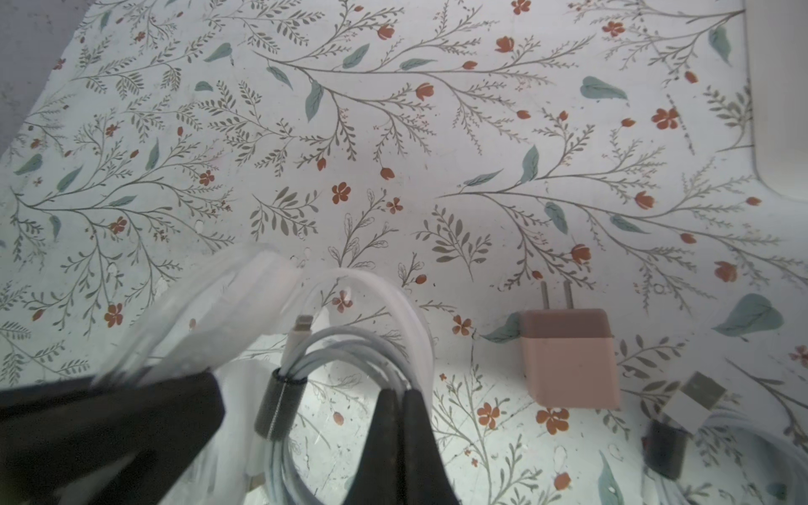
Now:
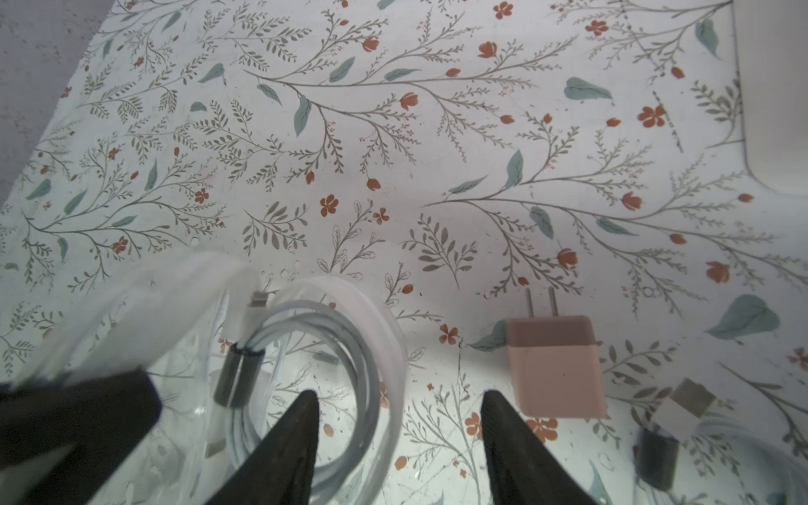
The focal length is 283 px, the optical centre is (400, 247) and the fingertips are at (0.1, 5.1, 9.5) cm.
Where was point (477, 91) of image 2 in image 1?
[493, 85]
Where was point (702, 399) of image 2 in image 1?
[713, 392]
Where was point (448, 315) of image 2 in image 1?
[462, 306]
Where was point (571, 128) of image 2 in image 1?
[586, 126]
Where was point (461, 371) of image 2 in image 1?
[474, 362]
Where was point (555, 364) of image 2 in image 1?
[571, 355]
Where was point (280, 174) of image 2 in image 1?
[291, 159]
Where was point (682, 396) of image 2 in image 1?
[693, 389]
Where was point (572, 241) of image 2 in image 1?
[586, 237]
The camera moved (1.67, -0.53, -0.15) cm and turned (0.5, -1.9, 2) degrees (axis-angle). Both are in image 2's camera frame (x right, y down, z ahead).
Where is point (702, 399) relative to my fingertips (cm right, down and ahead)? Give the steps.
Match in image 1: (713, 392)
Lens distortion: small
Without the rotation = (713, 392) rotated by (-0.5, 1.9, -2) degrees = (741, 389)
Disparity in x = 741 − 702 = 39 px
Pixels from centre = 741 − 400 = 341 px
Depth = (focal length × move right − pixels from centre × move ahead) ÷ disparity = (283 × 1.67 − 341 × (-0.15)) ÷ 39 = (472.61 − (-51.15)) ÷ 39 = 523.76 ÷ 39 = 13.4 cm
Right of the camera ≈ 14.4 cm
Down from the camera ≈ 6.7 cm
Offset = (right, down, depth) − fingertips = (14.4, 6.7, 13.4) − (0.1, 5.1, 9.5) = (14.3, 1.6, 3.9) cm
Between the fingers? no
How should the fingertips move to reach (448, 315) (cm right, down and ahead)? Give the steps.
Match in image 1: (462, 306)
Lens distortion: small
Without the rotation = (462, 306) rotated by (-0.5, 1.9, -2) degrees = (474, 307)
Disparity in x = 474 − 448 = 26 px
Pixels from centre = 474 − 400 = 74 px
Depth = (focal length × move right − pixels from centre × move ahead) ÷ disparity = (283 × 1.67 − 74 × (-0.15)) ÷ 26 = (472.61 − (-11.1)) ÷ 26 = 483.71 ÷ 26 = 18.6 cm
Right of the camera ≈ 3.2 cm
Down from the camera ≈ 4.1 cm
Offset = (right, down, depth) − fingertips = (3.2, 4.1, 18.6) − (0.1, 5.1, 9.5) = (3.1, -1.0, 9.1) cm
Between the fingers? no
